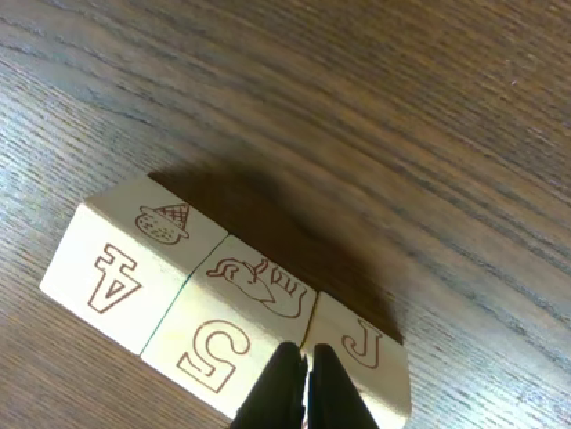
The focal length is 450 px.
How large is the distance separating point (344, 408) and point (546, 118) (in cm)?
8.7

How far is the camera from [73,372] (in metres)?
0.160

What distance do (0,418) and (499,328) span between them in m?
0.180

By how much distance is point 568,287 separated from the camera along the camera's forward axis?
0.118 metres

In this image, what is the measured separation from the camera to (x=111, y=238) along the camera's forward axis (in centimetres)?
10.6

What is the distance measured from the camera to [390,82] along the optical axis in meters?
0.112

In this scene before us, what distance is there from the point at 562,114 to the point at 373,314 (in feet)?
0.238

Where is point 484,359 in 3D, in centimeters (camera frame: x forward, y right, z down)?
(12.8, 5.8, 4.2)

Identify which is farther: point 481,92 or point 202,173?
point 202,173

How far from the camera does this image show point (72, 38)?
12.6 centimetres

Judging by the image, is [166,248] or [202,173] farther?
[202,173]

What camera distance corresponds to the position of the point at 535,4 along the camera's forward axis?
0.100 m

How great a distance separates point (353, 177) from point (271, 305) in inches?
1.57

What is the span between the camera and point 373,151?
0.386 ft

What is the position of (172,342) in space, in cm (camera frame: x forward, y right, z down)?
(11.0, -2.7, 3.1)

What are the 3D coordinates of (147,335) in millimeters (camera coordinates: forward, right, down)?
(111, -34, 29)

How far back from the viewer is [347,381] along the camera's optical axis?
75 millimetres

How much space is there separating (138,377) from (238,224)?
6.7 centimetres

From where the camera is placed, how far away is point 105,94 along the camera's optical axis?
5.05 inches

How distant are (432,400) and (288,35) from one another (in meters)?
0.113
